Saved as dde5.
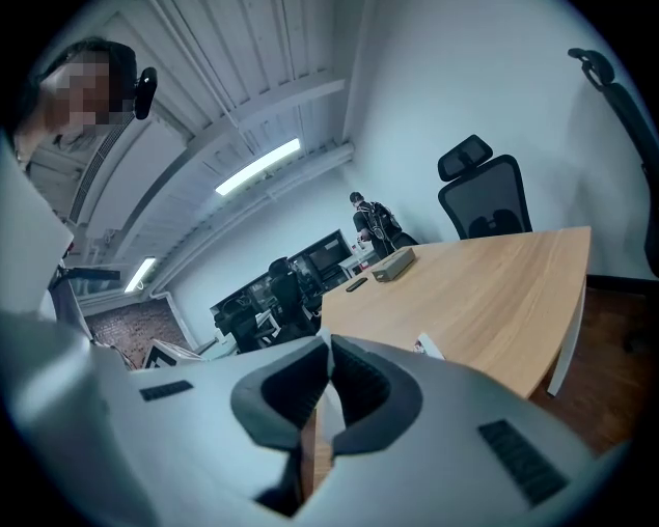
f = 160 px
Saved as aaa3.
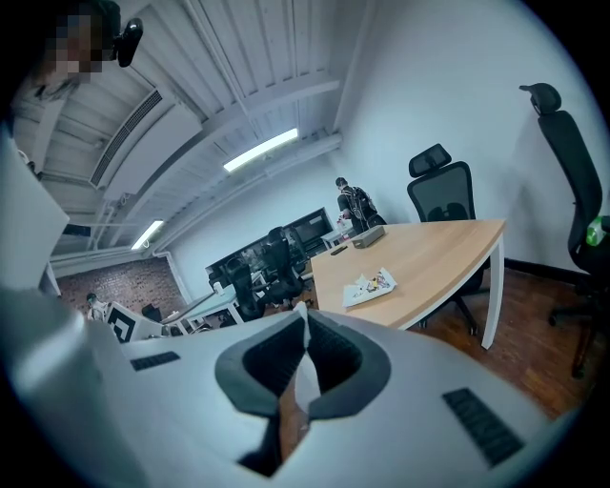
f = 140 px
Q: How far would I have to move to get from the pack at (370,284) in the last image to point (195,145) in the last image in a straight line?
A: I'd say 7.6 feet.
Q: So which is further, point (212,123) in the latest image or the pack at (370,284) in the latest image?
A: I'd go with point (212,123) in the latest image.
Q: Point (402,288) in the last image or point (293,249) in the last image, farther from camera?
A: Point (293,249) in the last image.
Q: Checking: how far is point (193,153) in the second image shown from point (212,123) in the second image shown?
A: Approximately 1.6 feet.
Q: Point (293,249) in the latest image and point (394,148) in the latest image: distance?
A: Around 9.2 feet.
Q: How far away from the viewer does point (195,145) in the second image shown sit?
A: Depth: 4.5 feet.
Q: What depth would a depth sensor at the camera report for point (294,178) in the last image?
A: Maybe 10.3 feet.
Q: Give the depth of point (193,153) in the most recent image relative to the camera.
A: Its depth is about 4.9 feet.
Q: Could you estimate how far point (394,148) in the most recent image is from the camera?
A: It's about 4.9 feet away.
